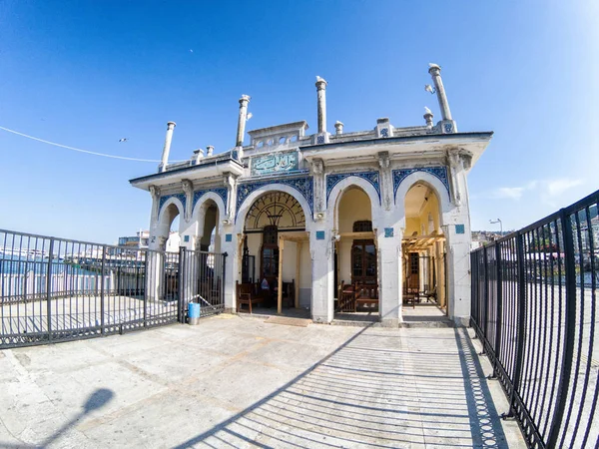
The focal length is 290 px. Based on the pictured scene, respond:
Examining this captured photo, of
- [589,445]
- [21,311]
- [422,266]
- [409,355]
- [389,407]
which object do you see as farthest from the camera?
[422,266]

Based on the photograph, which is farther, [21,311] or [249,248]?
[249,248]

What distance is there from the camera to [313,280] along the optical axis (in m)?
8.63

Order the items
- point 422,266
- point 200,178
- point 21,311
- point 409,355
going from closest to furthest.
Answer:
point 409,355
point 21,311
point 200,178
point 422,266

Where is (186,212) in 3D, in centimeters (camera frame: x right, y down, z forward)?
(-427, -47, 1085)

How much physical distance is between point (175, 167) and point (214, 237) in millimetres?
3266

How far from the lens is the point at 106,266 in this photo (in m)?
6.49

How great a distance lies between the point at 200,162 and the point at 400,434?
34.6 ft

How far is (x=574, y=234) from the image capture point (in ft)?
6.73

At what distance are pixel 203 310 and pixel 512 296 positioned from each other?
7.98 meters

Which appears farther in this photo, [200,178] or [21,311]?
[200,178]

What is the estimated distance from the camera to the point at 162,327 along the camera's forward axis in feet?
24.2

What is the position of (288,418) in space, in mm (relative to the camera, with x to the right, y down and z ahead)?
(-125, 2111, 3129)

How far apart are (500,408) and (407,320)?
528 centimetres

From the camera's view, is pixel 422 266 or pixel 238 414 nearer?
pixel 238 414

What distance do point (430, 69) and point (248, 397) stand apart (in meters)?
9.89

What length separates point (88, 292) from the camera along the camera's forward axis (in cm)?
605

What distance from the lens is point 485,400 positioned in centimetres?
341

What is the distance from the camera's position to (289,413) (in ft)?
10.6

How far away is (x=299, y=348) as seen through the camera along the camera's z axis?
579 cm

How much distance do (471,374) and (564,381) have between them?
2588mm

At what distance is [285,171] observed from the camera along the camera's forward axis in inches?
383

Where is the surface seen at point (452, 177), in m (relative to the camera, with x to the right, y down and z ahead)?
(4.26, -1.32, 8.00)
